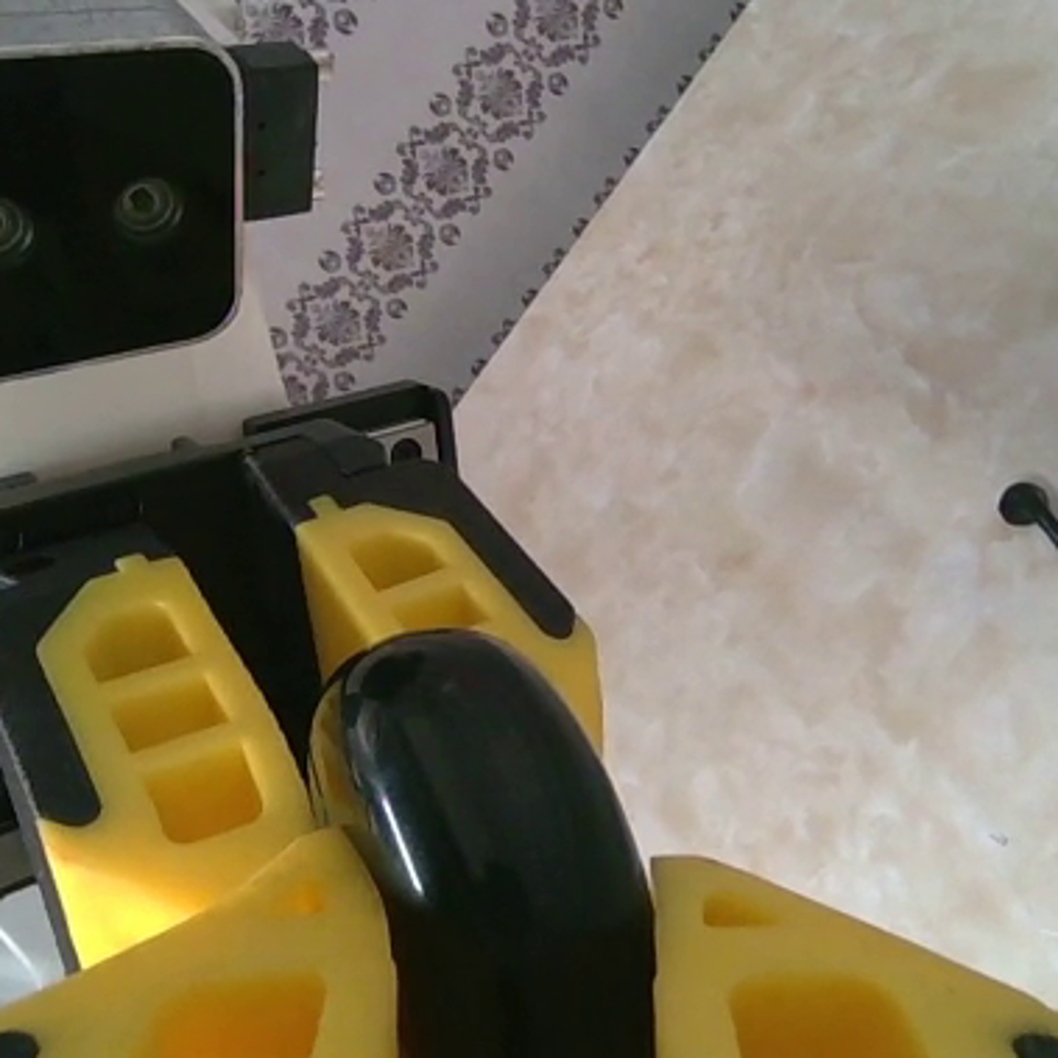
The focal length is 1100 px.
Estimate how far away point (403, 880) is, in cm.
8.0
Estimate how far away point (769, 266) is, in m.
0.551
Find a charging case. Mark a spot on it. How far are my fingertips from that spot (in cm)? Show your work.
Where the fingertips would meet: at (532, 915), depth ≈ 9.3 cm
Charging case: at (492, 891), depth ≈ 7.7 cm
Forward = object depth - fingertip depth = 7.7 - 9.3 = -1.6 cm
Right of the fingertips ≈ -0.3 cm
Down from the fingertips ≈ -0.8 cm
Straight-line distance = sqrt(forward^2 + right^2 + down^2) = sqrt((-1.6)^2 + (-0.3)^2 + (-0.8)^2) = 1.8 cm
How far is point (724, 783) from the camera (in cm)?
43.3
